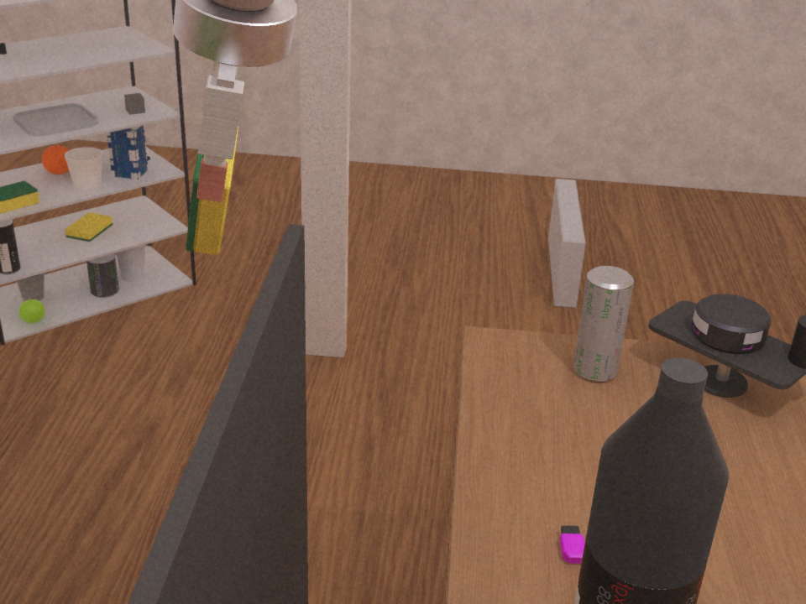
(1) distance from camera to the plug at (572, 544) in millimeters? Roughly is fine.
Solution: around 946 millimeters
(2) Tell me how far into the scene the bottle at (656, 498) sits, measured from the camera. (in millimeters) Roughly is fine.
Solution: around 670 millimeters
(3) Depth estimate for the can at (603, 323), please. (in millimeters) Roughly is fine.
Solution: around 1155 millimeters
(4) Find the distance between the spot at (240, 188) and the camera. (in millimeters) Roughly is fine.
Solution: around 3338 millimeters
(5) Can you tell me which is farther away, the spot at (226, 19) or the spot at (630, 330)?
Solution: the spot at (630, 330)
(6) I need to know: is the spot at (628, 330) nearer the camera than the spot at (631, 590) is? (Y/N)
Solution: N
(7) Say how far the bottle at (656, 498) is from the can at (603, 323). (in millimeters) Roughly is fine.
Solution: around 500 millimeters
(8) How far from the camera would you say the spot at (604, 583) is in millimeters? Roughly is fine.
Solution: around 727 millimeters
